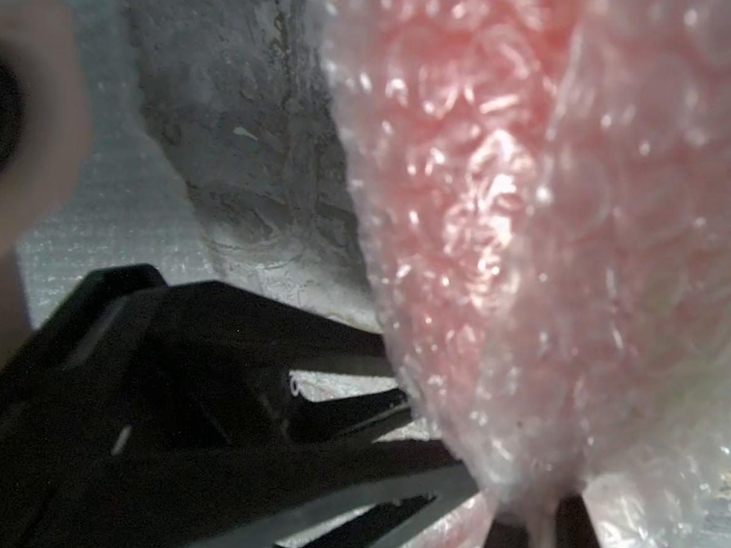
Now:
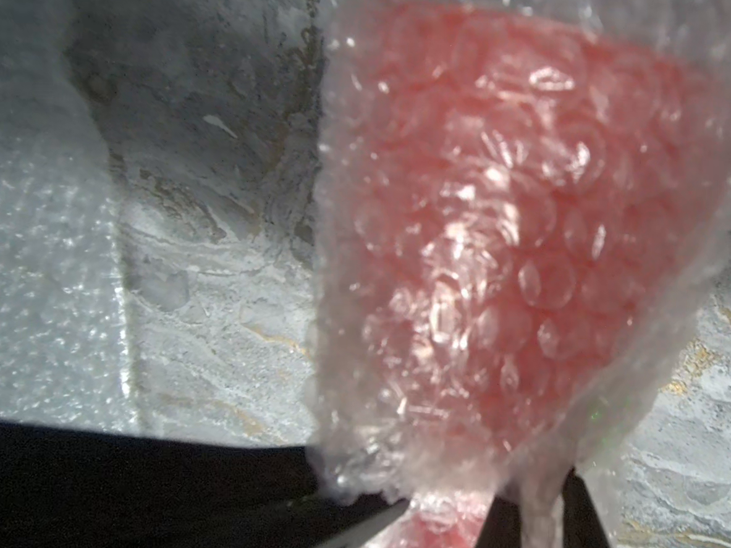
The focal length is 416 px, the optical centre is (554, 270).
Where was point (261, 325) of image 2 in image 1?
[314, 305]
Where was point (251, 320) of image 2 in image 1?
[307, 302]
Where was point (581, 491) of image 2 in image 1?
on the gripper
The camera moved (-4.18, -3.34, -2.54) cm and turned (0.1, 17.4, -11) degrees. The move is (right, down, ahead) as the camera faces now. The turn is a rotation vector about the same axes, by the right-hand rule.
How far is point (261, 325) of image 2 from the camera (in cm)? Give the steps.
Same point in image 1: (314, 305)
Lens distortion: small
Without the rotation = (314, 305) rotated by (-0.1, -17.4, 11) degrees = (99, 242)
Shift in x = 99 − 261 = -162 px
Pixels from centre = 99 − 554 = -455 px
Depth = (focal length × move right − pixels from centre × move ahead) / shift = (416 × (-4.18) − (-455) × (-2.54)) / (-162) = (-1738.88 − 1155.7) / (-162) = -2894.58 / (-162) = 17.9 cm
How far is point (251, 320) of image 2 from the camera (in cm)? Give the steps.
Same point in image 1: (307, 302)
Lens distortion: small
Without the rotation = (307, 302) rotated by (-0.1, -17.4, 11) degrees = (89, 236)
Shift in x = 89 − 251 = -162 px
Pixels from centre = 89 − 554 = -465 px
Depth = (focal length × move right − pixels from centre × move ahead) / shift = (416 × (-4.18) − (-465) × (-2.54)) / (-162) = (-1738.88 − 1181.1) / (-162) = -2919.98 / (-162) = 18.0 cm
